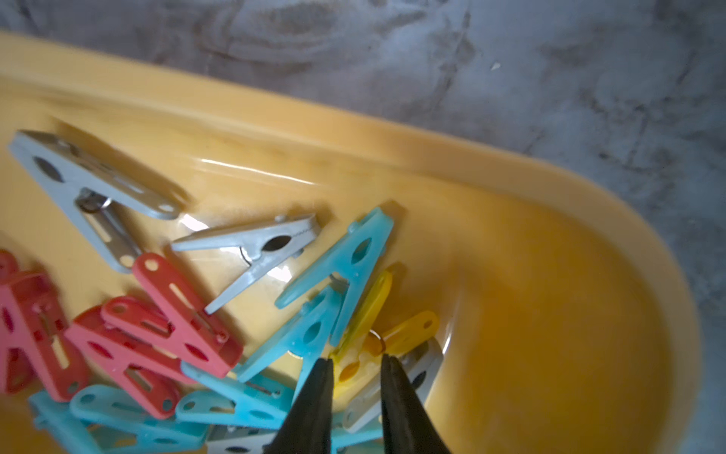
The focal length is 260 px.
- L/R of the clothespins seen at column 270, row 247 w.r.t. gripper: left
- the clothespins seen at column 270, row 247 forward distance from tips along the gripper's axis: 2.3 centimetres
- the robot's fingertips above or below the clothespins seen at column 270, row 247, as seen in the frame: below
